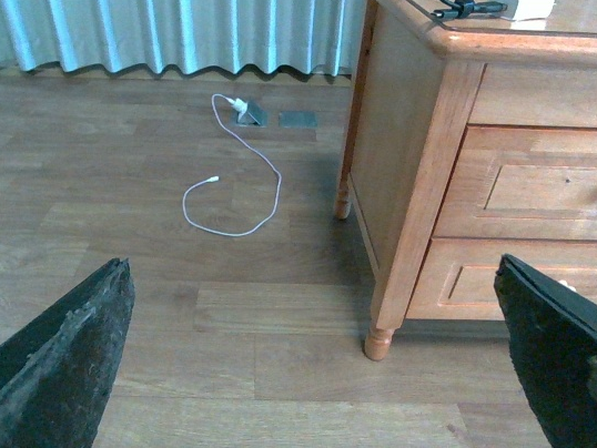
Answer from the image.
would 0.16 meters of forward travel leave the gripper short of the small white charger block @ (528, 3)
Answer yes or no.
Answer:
yes
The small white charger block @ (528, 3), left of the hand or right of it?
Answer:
right
